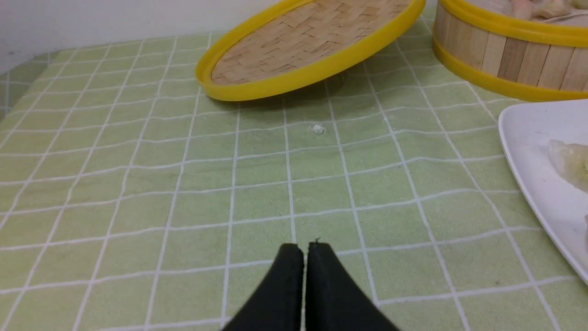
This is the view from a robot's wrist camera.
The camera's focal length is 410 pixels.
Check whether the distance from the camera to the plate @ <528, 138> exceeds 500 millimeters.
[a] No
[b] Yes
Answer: a
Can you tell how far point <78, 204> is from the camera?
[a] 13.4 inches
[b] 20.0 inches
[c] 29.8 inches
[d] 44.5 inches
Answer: a
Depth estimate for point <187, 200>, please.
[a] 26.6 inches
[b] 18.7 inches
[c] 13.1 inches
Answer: c
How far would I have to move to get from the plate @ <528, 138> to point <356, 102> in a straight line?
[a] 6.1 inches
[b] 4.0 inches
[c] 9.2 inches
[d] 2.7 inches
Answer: a
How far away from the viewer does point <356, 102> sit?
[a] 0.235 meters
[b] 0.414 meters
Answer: b
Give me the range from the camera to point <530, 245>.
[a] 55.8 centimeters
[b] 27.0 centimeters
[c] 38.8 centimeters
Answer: b
